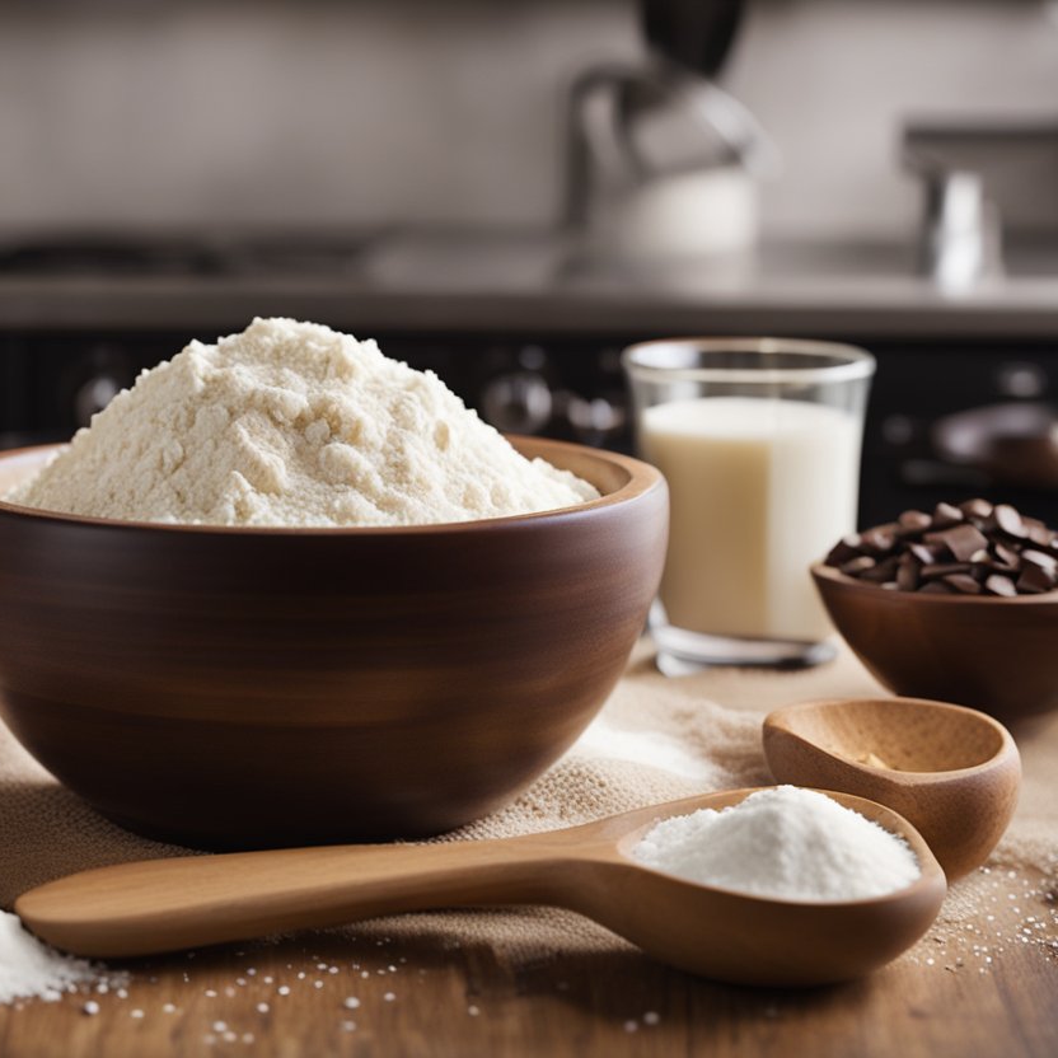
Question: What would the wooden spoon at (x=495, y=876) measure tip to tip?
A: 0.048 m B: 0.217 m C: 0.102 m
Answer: B

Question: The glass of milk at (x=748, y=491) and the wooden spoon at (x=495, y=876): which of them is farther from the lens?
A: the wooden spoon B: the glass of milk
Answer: B

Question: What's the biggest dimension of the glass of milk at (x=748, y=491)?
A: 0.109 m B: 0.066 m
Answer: A

